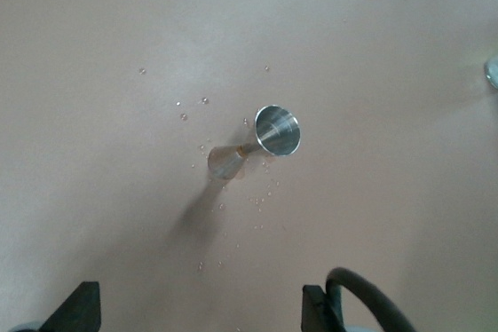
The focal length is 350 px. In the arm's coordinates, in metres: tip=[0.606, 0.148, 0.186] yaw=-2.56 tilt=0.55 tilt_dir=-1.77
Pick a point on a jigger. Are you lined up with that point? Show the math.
Jigger: pixel (276, 127)
Spot straight below the gripper: (134, 289)
Gap right in the image: about 0.108 m
Gap up in the image: about 0.146 m
Image right, in the arm's axes = (cos(yaw), sin(yaw)) = (cos(-2.56), sin(-2.56)) = (-0.836, -0.549)
Image up, in the arm's axes = (-sin(yaw), cos(yaw)) = (0.549, -0.836)
Move = gap right * image right + gap up * image up = 0.108 * (-0.836, -0.549) + 0.146 * (0.549, -0.836) = (-0.010, -0.181) m
Goal = tip + move = (0.606, 0.148) + (-0.010, -0.181) = (0.596, -0.033) m
Distance to move = sqrt((-0.010)^2 + (-0.181)^2) = 0.181 m
Lined up (within 0.02 m)? 0.181 >= 0.02, so no
